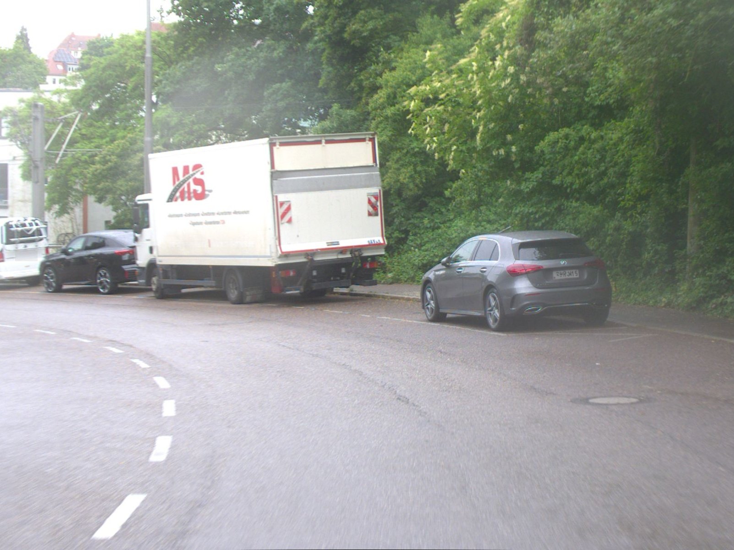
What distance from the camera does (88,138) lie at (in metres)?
70.7

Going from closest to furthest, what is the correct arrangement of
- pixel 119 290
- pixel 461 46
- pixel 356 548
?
1. pixel 356 548
2. pixel 461 46
3. pixel 119 290

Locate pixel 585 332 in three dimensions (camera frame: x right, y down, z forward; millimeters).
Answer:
(3107, 815, 22375)

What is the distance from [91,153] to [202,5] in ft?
35.6

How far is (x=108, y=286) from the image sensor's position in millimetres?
41507

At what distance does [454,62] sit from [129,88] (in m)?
38.3

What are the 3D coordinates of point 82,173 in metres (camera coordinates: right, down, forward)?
(-12.41, -4.41, 68.48)

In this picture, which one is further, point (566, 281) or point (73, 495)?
point (566, 281)

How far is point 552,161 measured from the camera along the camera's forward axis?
31521 mm

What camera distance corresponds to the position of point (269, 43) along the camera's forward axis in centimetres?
5939

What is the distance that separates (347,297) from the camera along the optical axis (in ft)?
106

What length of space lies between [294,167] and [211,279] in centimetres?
448

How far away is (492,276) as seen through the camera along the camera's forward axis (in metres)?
23.7

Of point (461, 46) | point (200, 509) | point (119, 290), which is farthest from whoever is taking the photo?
point (119, 290)

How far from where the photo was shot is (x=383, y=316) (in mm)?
27008

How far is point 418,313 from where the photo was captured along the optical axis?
2716 centimetres

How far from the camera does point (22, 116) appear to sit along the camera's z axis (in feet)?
228

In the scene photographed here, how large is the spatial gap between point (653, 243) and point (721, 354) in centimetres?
1112

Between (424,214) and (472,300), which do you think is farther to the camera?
(424,214)

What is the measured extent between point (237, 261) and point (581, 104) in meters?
8.20

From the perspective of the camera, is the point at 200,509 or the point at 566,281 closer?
the point at 200,509

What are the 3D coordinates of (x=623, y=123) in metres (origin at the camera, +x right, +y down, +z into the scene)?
(4.65, -2.72, 28.47)

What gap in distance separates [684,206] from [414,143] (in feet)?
34.8
